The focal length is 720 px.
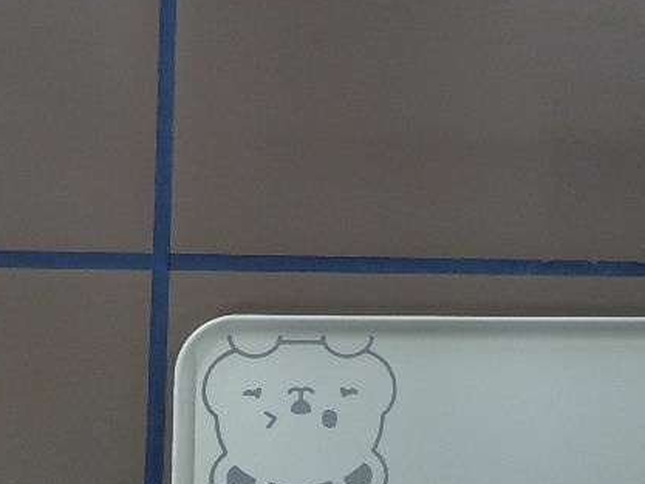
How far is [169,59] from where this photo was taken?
441 millimetres

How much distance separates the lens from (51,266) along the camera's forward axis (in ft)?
1.37

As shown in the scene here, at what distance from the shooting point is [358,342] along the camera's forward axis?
16.81 inches

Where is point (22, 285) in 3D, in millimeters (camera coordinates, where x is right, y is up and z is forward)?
(-172, -25, 413)

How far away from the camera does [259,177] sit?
1.433 ft

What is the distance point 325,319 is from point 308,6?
196 mm

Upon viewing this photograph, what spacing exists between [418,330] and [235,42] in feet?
0.69

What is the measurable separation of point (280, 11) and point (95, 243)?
0.18 metres

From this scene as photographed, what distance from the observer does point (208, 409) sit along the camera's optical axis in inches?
16.23

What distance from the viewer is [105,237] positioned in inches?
16.61

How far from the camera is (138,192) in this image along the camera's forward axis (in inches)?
16.84

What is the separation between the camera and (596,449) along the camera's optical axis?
433 mm

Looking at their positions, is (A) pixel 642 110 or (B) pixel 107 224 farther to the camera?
(A) pixel 642 110

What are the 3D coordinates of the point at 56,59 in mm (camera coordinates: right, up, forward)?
(-159, 109, 434)

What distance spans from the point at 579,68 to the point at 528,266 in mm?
136

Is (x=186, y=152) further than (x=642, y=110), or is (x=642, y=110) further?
(x=642, y=110)

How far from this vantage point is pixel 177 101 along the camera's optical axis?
1.437ft

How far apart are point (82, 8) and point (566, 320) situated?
0.35 metres

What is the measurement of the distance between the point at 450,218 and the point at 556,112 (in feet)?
0.33

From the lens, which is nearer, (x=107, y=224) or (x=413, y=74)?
(x=107, y=224)

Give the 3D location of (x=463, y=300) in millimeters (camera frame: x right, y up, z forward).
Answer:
(86, -36, 439)
